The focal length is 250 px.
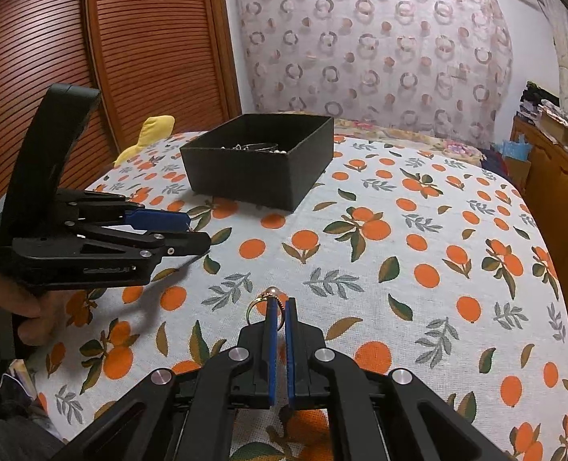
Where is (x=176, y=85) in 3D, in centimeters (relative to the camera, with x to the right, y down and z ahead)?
(-49.5, -68.5, 93.5)

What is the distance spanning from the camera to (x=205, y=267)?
18.2 centimetres

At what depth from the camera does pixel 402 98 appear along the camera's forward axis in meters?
1.63

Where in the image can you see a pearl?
(272, 291)

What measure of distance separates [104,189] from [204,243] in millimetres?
293

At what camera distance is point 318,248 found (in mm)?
186

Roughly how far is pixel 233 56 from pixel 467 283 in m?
2.37

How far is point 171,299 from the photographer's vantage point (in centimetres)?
16.0

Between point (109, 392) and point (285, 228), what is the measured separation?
18.5cm

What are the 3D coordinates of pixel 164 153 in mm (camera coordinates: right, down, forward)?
(-223, -148, 412)

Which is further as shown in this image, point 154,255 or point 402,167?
point 402,167

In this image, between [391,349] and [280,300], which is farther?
[280,300]

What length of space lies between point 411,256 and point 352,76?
2055 mm

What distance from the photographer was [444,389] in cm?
9.3

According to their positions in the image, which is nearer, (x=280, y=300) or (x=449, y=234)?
(x=280, y=300)

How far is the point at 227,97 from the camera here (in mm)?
1307

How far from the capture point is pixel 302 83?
1.90 m

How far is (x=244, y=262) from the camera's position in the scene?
0.598 feet
